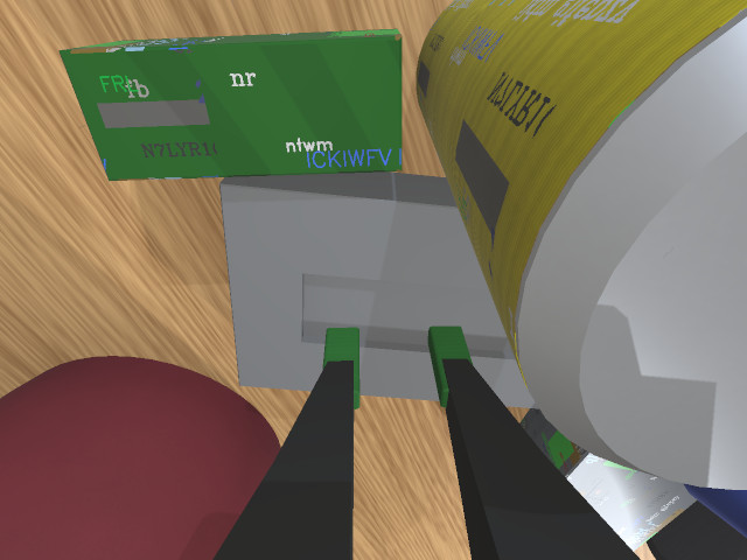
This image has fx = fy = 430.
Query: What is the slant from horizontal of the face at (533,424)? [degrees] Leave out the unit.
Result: 90
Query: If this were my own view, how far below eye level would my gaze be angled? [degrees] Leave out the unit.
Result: 57
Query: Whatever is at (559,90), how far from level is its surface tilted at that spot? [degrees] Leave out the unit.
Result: 90
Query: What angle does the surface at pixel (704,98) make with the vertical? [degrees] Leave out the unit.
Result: 45
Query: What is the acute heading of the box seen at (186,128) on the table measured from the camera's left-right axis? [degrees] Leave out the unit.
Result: 2
